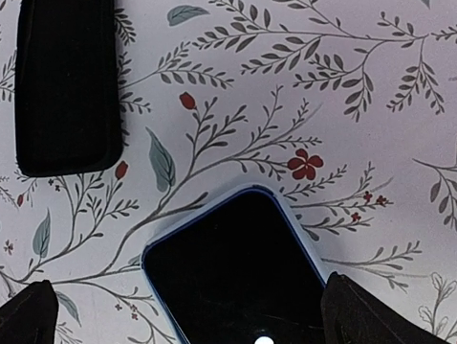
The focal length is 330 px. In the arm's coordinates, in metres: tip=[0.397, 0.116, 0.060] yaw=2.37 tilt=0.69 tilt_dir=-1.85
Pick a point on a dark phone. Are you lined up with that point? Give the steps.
Dark phone: at (234, 276)
Where the gripper would land if lowered vertically: (223, 270)
Error right in the image: about 0.005 m
Error up in the image: about -0.004 m
Image right, in the arm's axes = (cos(yaw), sin(yaw)) = (cos(2.37), sin(2.37)) = (-0.717, 0.697)
Image up, in the arm's axes = (-sin(yaw), cos(yaw)) = (-0.697, -0.717)
Move = error right * image right + error up * image up = 0.005 * (-0.717, 0.697) + (-0.004) * (-0.697, -0.717) = (-0.001, 0.006) m
Target = tip + move = (0.397, 0.116) + (-0.001, 0.006) = (0.396, 0.122) m
Length of the move = sqrt((-0.001)^2 + 0.006^2) = 0.006 m
Lined up (within 0.02 m)? 0.006 < 0.02, so yes
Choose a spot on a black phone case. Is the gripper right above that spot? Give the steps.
Black phone case: at (66, 91)
Where the gripper would land if lowered vertically: (223, 270)
Error right in the image: about -0.093 m
Error up in the image: about 0.093 m
Image right, in the arm's axes = (cos(yaw), sin(yaw)) = (cos(2.37), sin(2.37)) = (-0.717, 0.697)
Image up, in the arm's axes = (-sin(yaw), cos(yaw)) = (-0.697, -0.717)
Move = error right * image right + error up * image up = -0.093 * (-0.717, 0.697) + 0.093 * (-0.697, -0.717) = (0.002, -0.132) m
Target = tip + move = (0.397, 0.116) + (0.002, -0.132) = (0.399, -0.016) m
Length of the move = sqrt(0.002^2 + (-0.132)^2) = 0.132 m
Lined up (within 0.02 m)? 0.132 >= 0.02, so no
